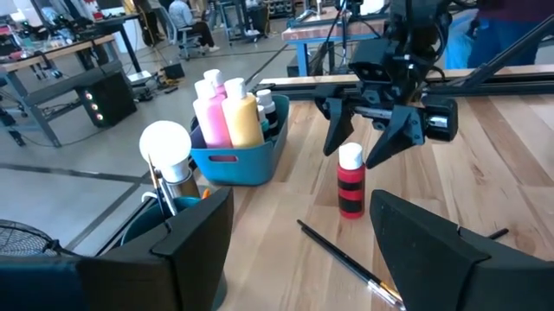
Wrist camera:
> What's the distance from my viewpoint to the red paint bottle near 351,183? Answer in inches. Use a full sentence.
The red paint bottle near 351,183 is at a depth of 13.1 in.
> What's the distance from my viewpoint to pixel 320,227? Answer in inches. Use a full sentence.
Pixel 320,227 is at a depth of 14.2 in.
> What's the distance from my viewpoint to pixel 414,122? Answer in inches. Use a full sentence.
Pixel 414,122 is at a depth of 12.2 in.
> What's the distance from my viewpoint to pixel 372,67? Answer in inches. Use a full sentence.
Pixel 372,67 is at a depth of 12.6 in.
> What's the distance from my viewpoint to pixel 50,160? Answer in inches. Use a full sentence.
Pixel 50,160 is at a depth of 106.7 in.
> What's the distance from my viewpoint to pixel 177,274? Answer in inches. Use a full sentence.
Pixel 177,274 is at a depth of 2.4 in.
